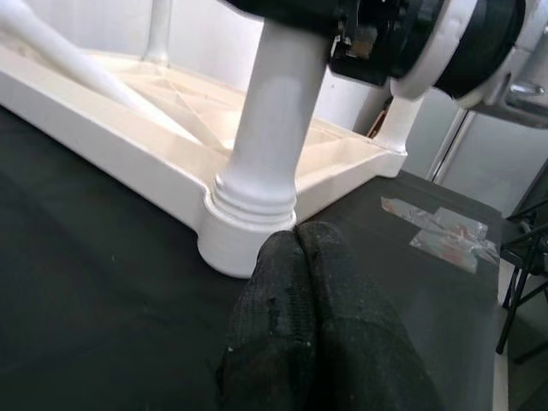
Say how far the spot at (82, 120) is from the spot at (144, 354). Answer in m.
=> 0.180 m
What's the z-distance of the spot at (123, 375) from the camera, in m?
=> 0.141 m
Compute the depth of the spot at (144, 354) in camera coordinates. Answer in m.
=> 0.151 m
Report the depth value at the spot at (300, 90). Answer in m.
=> 0.155 m
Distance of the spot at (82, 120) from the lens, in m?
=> 0.250 m
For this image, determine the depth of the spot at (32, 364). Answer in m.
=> 0.135 m
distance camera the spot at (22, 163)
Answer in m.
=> 0.248 m
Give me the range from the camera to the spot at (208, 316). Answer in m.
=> 0.176 m
